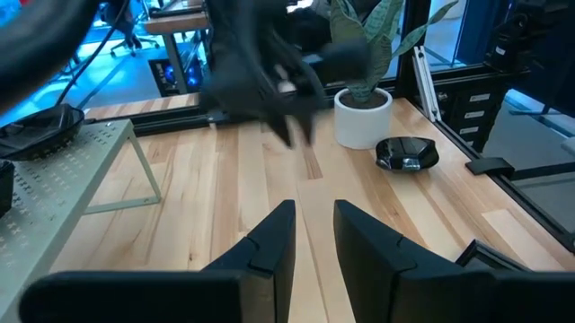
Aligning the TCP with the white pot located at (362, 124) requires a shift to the right.
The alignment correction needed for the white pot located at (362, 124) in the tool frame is 10.5 centimeters right and 4.3 centimeters down.
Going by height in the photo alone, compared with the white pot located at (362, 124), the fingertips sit lower.
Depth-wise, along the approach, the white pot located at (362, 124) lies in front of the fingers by 36.3 centimeters.
